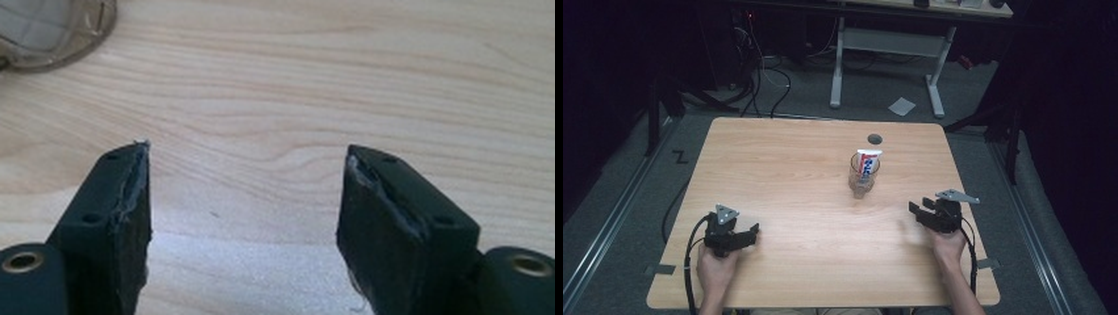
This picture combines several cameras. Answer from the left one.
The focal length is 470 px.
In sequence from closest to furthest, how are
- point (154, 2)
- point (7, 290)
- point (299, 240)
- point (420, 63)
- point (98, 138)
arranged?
1. point (7, 290)
2. point (299, 240)
3. point (98, 138)
4. point (420, 63)
5. point (154, 2)

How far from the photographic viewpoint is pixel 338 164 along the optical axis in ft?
0.549

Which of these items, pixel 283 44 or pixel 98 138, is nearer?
pixel 98 138

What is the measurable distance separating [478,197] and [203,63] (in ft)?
0.380

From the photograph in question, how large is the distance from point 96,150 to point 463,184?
5.11 inches

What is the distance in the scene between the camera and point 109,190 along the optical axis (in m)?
0.080

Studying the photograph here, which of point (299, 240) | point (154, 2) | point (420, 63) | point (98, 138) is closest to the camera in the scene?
point (299, 240)

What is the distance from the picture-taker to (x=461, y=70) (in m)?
0.193

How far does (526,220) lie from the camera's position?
6.07 inches

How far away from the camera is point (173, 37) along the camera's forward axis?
0.691ft

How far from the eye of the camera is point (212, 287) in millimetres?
141

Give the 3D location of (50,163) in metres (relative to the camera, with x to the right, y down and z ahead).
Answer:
(-0.087, 0.002, 0.169)

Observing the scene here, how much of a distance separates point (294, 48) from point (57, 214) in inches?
4.62

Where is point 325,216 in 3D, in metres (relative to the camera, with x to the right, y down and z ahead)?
(0.015, 0.019, 0.155)

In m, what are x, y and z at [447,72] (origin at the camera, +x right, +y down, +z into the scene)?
(0.065, -0.033, 0.193)

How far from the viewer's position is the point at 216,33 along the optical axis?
21.1 centimetres

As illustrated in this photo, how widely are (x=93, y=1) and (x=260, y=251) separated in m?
0.131

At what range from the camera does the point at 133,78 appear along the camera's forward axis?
0.196 metres

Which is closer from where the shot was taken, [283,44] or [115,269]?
[115,269]

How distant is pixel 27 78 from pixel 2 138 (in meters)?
0.035

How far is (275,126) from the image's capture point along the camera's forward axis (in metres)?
0.178

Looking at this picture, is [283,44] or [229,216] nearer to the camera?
[229,216]

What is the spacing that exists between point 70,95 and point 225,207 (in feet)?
0.292
